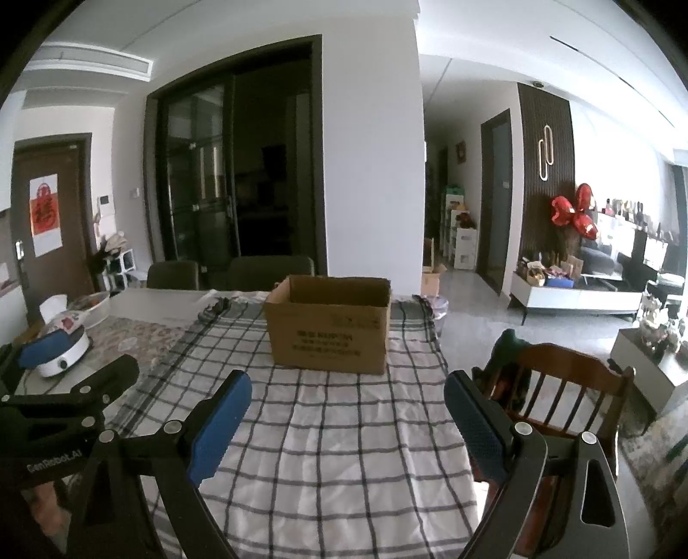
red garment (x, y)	Not in this picture
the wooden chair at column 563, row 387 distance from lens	0.4 meters
